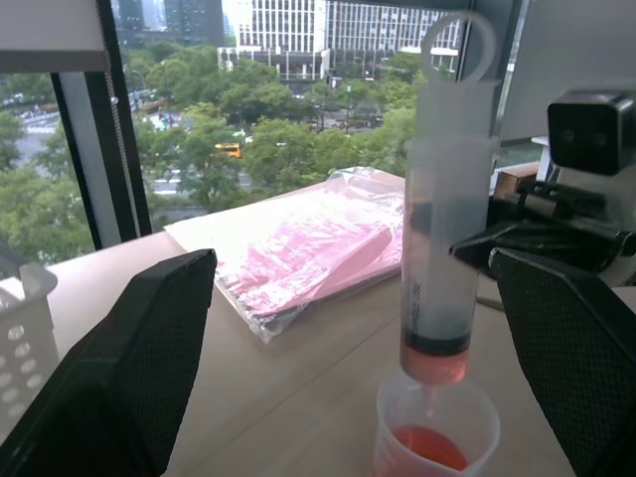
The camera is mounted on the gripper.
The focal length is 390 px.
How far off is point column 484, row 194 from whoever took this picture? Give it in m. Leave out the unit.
0.200
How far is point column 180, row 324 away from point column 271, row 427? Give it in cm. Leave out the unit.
27.4
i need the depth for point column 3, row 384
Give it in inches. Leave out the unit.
10.8
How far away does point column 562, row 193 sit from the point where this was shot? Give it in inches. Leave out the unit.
8.5
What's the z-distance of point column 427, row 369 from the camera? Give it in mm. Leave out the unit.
234
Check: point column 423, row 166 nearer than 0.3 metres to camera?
yes
